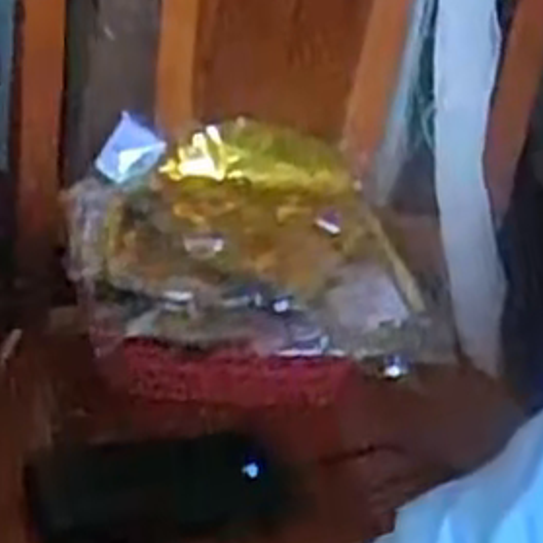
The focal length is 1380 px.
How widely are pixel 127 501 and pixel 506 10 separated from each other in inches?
22.08

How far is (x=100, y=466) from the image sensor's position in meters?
0.877

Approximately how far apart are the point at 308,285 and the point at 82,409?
0.189 m

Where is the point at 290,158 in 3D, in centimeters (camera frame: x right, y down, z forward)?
(1.6, -9.2, 111.9)

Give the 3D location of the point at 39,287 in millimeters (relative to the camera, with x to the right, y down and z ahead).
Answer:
(-182, 13, 1081)

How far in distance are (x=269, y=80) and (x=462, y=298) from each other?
24.5 centimetres

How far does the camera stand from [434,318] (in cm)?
97.9

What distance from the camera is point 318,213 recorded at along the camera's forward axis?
1.062 metres

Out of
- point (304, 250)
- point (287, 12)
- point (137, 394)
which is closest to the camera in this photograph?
point (137, 394)

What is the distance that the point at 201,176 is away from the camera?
3.451 ft

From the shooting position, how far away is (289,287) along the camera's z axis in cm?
95.1

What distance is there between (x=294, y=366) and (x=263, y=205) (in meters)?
0.170

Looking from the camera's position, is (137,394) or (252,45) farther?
(252,45)

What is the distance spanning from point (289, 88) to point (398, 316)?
1.021 feet

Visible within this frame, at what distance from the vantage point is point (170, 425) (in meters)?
0.894

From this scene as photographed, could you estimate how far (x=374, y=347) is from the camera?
944 millimetres

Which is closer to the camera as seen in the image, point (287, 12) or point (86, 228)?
point (86, 228)

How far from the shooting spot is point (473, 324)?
1.161 metres

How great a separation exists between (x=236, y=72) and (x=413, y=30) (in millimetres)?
167

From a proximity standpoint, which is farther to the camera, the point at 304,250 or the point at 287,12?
the point at 287,12

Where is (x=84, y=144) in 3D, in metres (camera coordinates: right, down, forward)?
(-0.308, -0.208, 2.253)

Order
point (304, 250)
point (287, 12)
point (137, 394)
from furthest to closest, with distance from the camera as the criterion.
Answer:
point (287, 12), point (304, 250), point (137, 394)

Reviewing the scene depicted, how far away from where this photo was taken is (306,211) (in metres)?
1.064
